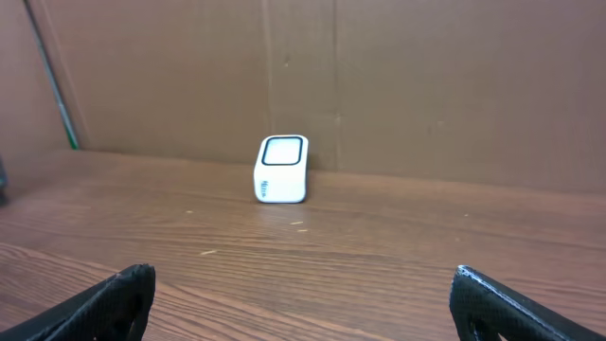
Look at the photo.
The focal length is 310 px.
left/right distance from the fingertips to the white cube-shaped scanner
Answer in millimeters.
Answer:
37 to the left
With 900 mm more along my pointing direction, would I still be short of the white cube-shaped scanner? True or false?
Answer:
false
